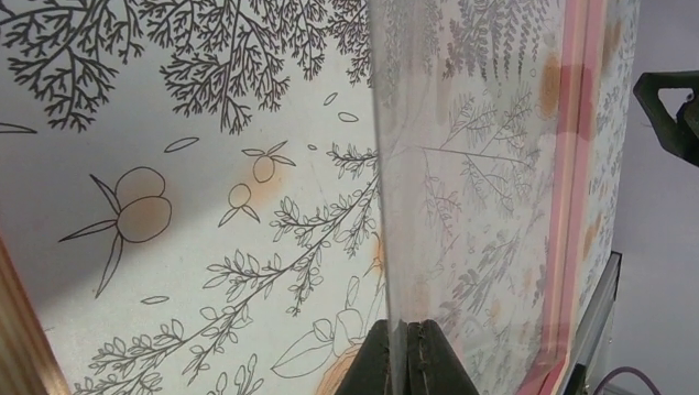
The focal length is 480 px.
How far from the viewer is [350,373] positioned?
70 mm

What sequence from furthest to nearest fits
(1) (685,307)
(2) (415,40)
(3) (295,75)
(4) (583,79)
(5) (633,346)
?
(5) (633,346), (1) (685,307), (4) (583,79), (2) (415,40), (3) (295,75)

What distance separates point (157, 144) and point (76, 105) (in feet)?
0.05

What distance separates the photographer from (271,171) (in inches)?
4.73

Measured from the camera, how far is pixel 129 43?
0.287 feet

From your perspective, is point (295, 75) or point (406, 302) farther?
point (406, 302)

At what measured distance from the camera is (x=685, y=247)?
610 millimetres

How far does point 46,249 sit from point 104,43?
0.04 metres

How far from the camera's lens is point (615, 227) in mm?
658

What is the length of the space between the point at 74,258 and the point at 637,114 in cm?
63.3

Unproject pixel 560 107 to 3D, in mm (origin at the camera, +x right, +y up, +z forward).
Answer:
(137, 58, 294)

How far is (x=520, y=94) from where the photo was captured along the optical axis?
0.24 metres

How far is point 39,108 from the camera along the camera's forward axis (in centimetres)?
8.0

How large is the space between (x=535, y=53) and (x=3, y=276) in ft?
0.79

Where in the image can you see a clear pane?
(395, 129)

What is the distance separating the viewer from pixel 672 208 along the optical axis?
597 mm

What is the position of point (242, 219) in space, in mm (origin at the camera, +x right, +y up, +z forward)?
(-25, -5, 117)

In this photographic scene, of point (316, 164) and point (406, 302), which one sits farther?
point (406, 302)
